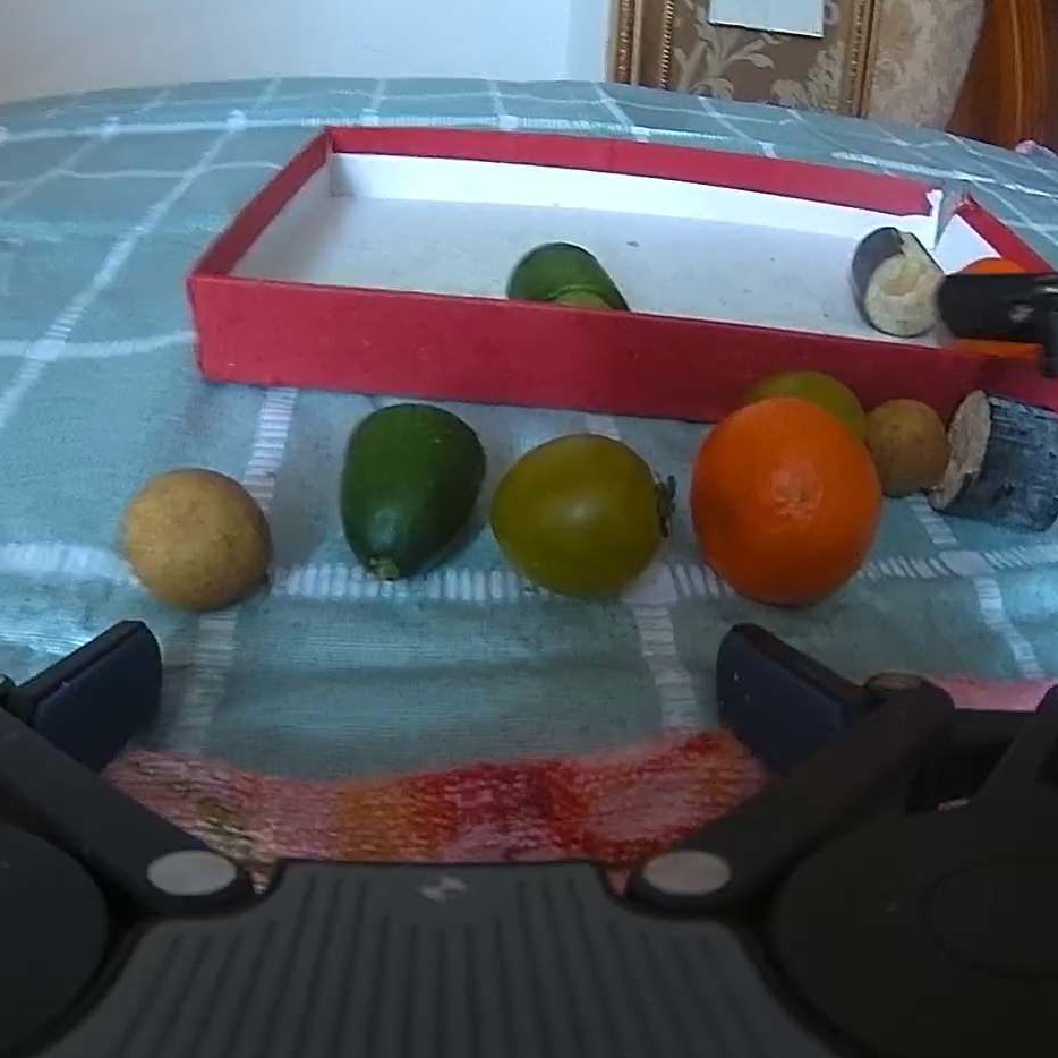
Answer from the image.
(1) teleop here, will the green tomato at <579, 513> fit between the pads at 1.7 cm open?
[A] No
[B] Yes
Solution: A
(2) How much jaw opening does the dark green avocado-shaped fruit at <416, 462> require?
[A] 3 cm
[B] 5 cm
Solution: A
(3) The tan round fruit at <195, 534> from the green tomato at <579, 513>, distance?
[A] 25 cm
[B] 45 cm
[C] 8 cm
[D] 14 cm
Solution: C
